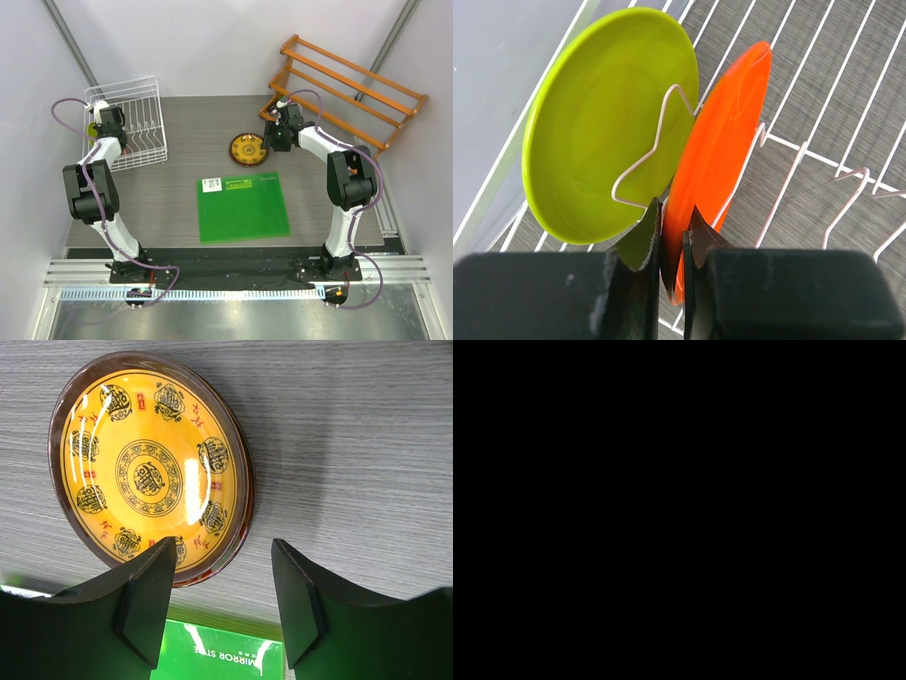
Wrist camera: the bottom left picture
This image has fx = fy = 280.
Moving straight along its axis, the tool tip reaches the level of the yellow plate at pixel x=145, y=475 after 0.059 metres.
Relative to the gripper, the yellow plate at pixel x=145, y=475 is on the left.
